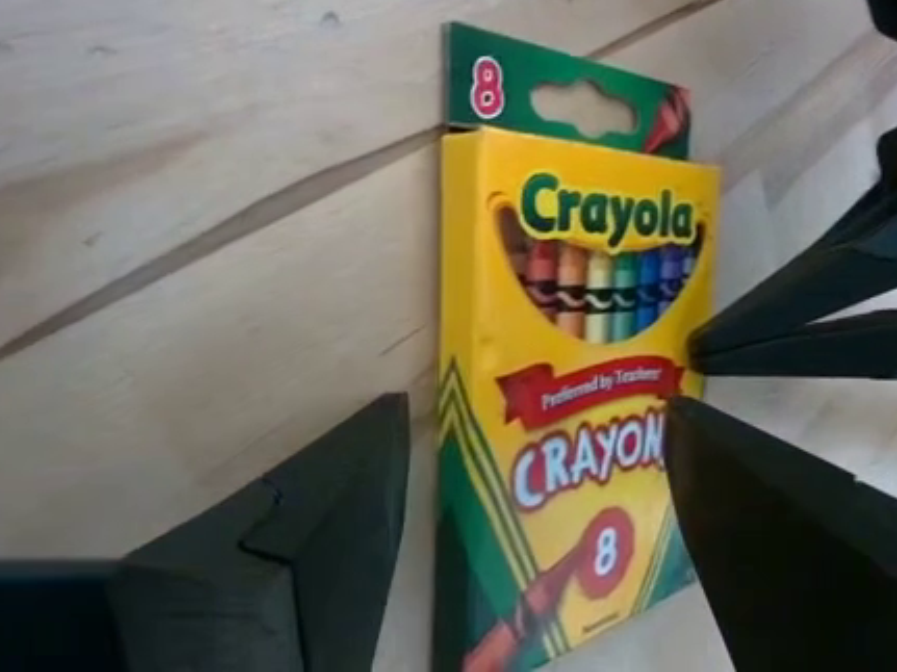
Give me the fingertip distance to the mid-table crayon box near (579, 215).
My estimate: 4.0 centimetres.
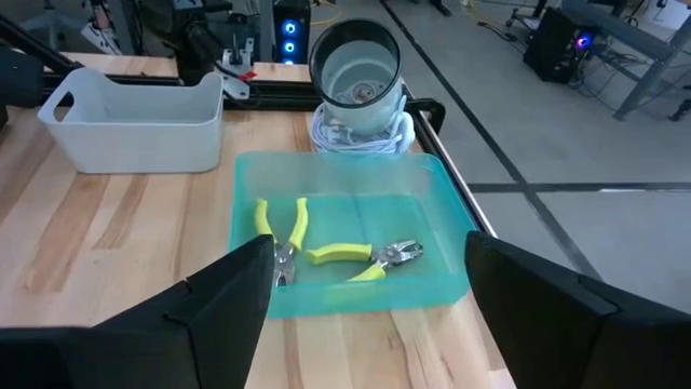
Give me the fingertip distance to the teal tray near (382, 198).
My estimate: 37.7 centimetres.
